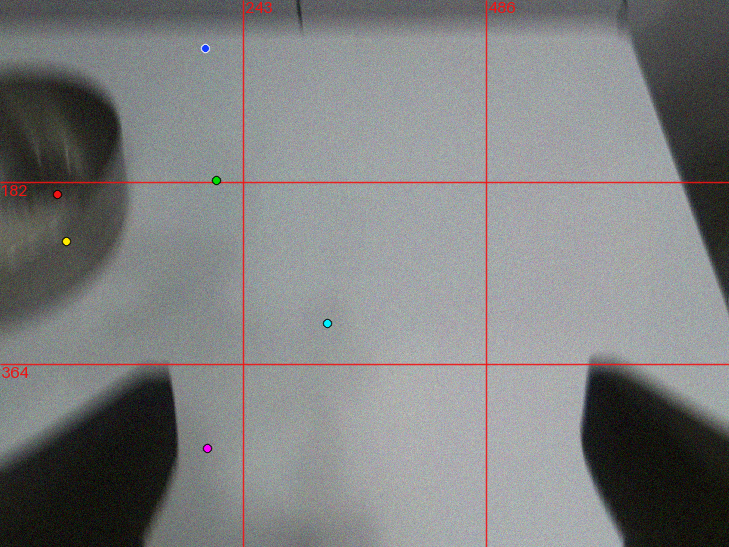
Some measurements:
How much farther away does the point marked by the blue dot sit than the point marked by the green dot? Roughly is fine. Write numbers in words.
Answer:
one hundred thirty-nine millimetres
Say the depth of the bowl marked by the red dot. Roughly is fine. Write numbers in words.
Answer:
four hundred seventy-five millimetres
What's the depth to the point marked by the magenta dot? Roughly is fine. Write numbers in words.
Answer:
three hundred forty millimetres
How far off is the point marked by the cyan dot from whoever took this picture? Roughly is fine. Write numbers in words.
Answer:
three hundred ninety-nine millimetres
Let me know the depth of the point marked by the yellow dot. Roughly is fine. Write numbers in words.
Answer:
three hundred sixty-eight millimetres
